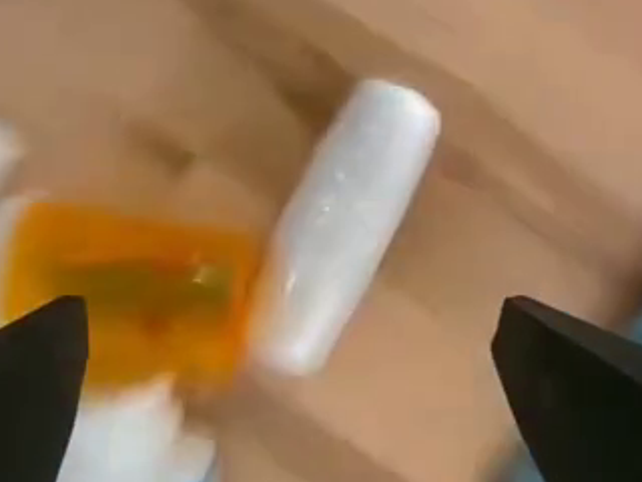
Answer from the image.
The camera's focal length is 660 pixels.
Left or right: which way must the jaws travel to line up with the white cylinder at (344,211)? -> Horizontally, the white cylinder at (344,211) is offset from the gripper to the right.
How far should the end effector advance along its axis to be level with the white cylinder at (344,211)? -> The fingertips would draw level with the white cylinder at (344,211) after a forward move of 60 millimeters.
